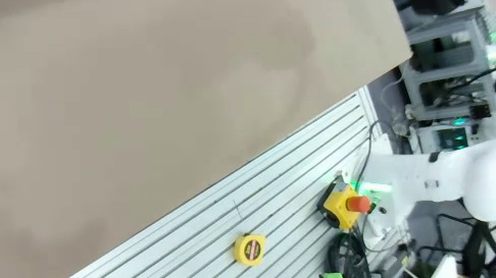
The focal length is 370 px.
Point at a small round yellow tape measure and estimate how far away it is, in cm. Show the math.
Position in the image: (248, 245)
Edges: (249, 234), (249, 265)
Apparent size = 265 - 234 = 31 px
Actual size: about 5.8 cm
Distance = focal length * actual size / apparent size = 370 * 5.8 / 31 = 69.2 cm
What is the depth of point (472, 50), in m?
2.09
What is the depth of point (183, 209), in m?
0.64
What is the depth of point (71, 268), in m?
0.40
